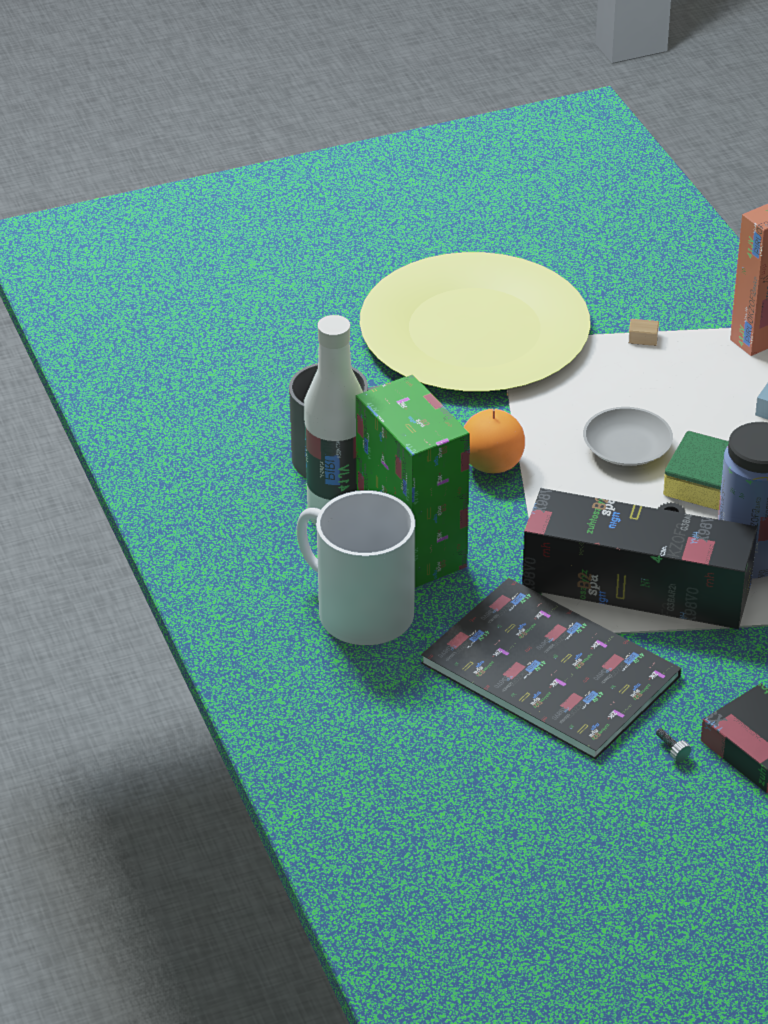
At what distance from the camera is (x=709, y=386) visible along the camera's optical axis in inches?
112.47

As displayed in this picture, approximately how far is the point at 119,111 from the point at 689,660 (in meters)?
2.317

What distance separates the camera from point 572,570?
2.587m

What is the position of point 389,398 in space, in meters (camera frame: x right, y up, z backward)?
(0.005, 0.107, -2.578)

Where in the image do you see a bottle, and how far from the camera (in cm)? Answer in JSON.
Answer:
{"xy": [331, 417], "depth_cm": 259.8}

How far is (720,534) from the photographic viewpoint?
2568mm

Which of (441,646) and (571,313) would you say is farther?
(571,313)

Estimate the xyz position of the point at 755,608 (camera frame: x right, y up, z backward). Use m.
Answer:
(0.353, -0.092, -2.599)

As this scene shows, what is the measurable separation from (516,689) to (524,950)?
0.298 meters

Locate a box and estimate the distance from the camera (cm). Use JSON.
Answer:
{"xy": [639, 557], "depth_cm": 255.3}

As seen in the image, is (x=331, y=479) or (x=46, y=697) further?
(x=46, y=697)

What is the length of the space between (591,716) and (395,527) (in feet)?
0.866

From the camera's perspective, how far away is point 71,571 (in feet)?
12.218

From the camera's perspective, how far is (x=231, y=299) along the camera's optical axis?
9.778 ft

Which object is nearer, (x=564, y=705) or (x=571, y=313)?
(x=564, y=705)

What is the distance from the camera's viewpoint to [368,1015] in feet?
7.338

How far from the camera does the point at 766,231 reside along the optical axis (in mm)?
2791

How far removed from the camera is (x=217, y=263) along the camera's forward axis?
119.33 inches

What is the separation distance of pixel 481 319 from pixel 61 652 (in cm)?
93.6
